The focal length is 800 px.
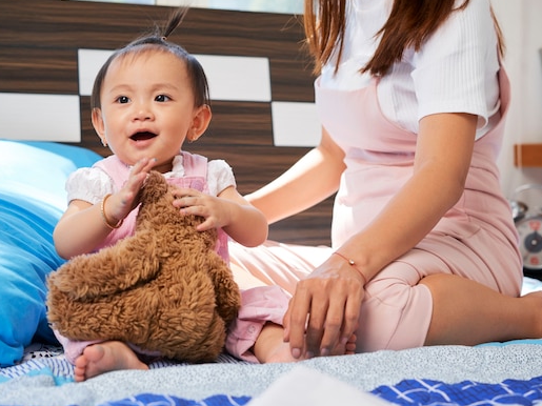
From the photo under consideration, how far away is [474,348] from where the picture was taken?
1.10 metres

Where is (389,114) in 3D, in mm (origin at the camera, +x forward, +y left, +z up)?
(1446, -215, 161)

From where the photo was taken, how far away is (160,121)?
1245 millimetres

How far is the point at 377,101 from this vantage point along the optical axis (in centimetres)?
146

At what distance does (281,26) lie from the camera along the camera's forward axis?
8.19 ft

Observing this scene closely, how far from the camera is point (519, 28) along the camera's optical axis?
10.5ft

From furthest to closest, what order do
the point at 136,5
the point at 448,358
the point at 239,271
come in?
the point at 136,5, the point at 239,271, the point at 448,358

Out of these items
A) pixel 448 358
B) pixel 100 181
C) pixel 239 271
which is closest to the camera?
pixel 448 358

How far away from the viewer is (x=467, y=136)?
4.18ft

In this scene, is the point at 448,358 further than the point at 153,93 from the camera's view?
No

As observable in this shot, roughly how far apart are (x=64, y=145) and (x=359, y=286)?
3.89ft

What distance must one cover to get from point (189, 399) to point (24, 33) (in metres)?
1.66

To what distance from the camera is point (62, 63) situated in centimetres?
224

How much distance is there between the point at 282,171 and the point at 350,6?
847 mm

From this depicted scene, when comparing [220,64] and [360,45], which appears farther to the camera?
[220,64]

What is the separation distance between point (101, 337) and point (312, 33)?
933mm

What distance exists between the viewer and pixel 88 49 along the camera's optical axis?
2.27 m

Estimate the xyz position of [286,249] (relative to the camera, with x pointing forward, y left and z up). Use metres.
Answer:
(1.73, -0.03, -0.10)

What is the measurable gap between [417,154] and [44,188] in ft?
2.72

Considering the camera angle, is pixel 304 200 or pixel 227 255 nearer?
pixel 227 255

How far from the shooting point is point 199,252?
111 cm

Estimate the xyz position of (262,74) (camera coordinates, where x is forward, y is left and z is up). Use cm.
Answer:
(245, 3, 39)

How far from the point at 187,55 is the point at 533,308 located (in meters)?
0.71
